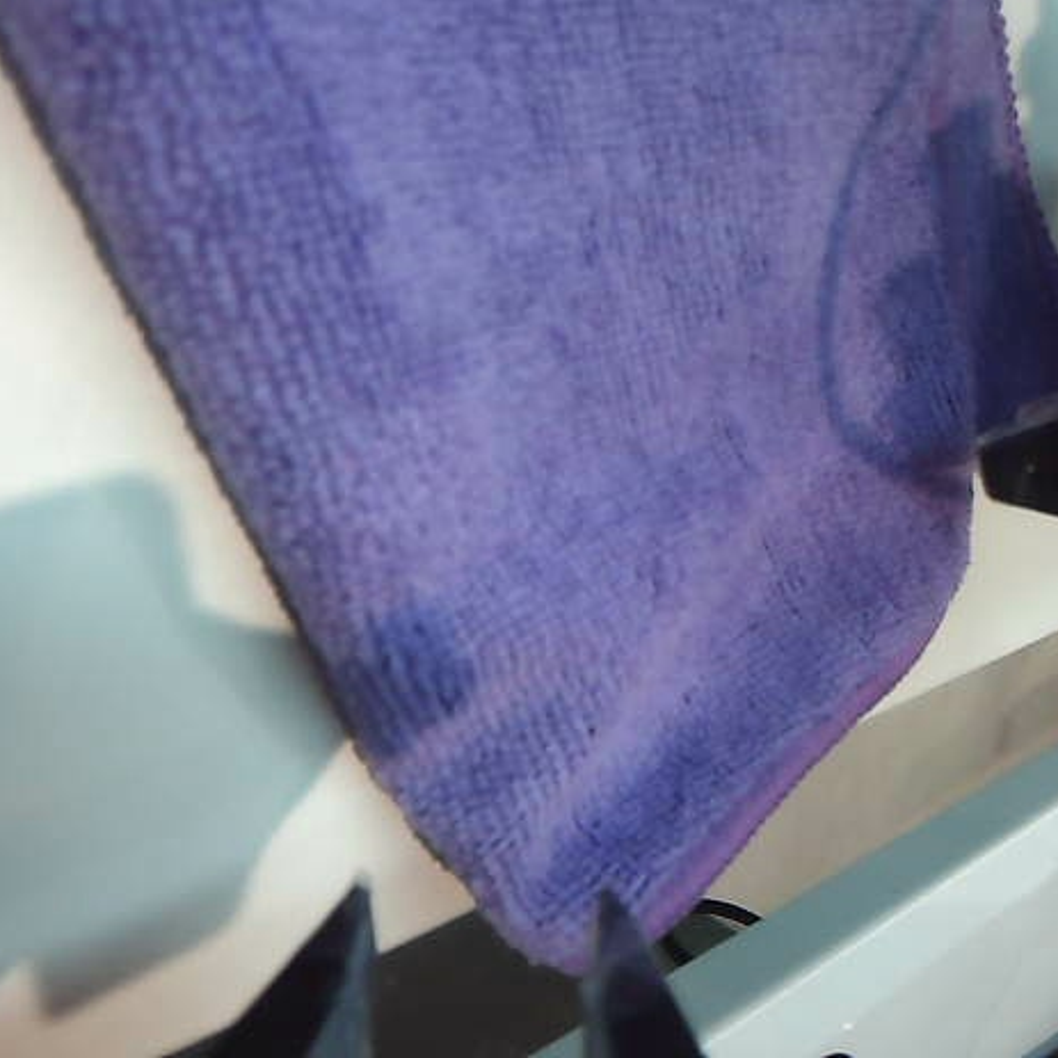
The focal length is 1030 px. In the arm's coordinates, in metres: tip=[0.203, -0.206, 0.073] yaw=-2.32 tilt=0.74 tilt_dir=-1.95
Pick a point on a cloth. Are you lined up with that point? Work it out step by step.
Cloth: at (588, 419)
Spot straight below the gripper: (265, 735)
Error right in the image ≈ 0.046 m
Error up in the image ≈ 0.037 m
Image right, in the arm's axes = (cos(yaw), sin(yaw)) = (cos(-2.32), sin(-2.32)) = (-0.681, -0.732)
Image up, in the arm's axes = (-sin(yaw), cos(yaw)) = (0.732, -0.681)
Move = error right × image right + error up × image up = 0.046 × (-0.681, -0.732) + 0.037 × (0.732, -0.681) = (-0.004, -0.059) m
Goal = tip + move = (0.203, -0.206) + (-0.004, -0.059) = (0.199, -0.265) m
Distance to move = √((-0.004)² + (-0.059)²) = 0.059 m
Lined up (within 0.02 m)? 0.059 ≥ 0.02, so no
